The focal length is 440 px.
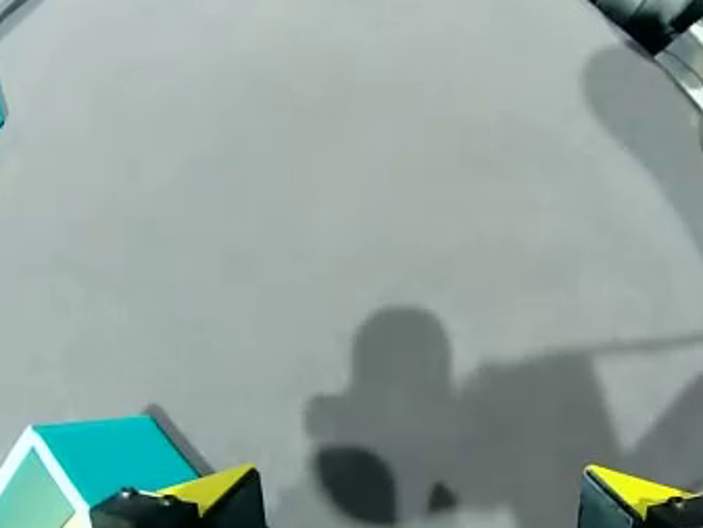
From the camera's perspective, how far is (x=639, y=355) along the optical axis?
0.986 ft

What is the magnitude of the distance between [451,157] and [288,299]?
0.17 m

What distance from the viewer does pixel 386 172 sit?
350mm

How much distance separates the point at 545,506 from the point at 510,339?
136 millimetres

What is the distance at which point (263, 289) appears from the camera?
0.33m

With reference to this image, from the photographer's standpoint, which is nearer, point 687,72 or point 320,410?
point 320,410

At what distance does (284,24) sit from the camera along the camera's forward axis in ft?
1.31

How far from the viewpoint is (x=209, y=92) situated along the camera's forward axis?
0.38 metres

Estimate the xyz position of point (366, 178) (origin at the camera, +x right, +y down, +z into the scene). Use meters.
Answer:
(0.010, -0.068, 0.349)

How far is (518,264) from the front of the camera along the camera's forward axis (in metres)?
0.33

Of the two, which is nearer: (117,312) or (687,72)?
(117,312)

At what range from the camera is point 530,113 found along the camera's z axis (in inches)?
14.21

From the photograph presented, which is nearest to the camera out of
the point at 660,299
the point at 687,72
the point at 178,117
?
the point at 660,299

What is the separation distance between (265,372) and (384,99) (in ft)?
0.80

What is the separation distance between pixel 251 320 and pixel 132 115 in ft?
0.80

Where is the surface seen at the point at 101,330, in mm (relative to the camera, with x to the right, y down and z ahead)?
(-215, 48, 329)

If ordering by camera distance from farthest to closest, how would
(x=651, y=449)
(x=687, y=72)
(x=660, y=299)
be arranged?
(x=687, y=72), (x=660, y=299), (x=651, y=449)

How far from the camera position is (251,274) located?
33.3cm

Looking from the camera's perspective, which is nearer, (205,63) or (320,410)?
(320,410)

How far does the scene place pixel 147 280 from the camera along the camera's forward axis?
1.106 feet

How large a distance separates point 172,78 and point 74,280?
0.687ft

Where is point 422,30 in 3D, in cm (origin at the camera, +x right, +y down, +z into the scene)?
(5.8, -23.3, 39.1)

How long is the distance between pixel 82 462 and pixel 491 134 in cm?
38.0
